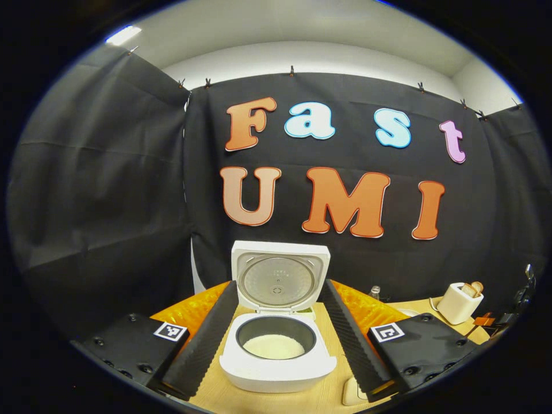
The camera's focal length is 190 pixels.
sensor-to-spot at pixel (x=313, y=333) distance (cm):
35.9
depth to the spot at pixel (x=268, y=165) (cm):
82.0
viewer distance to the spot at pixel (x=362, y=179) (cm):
71.1
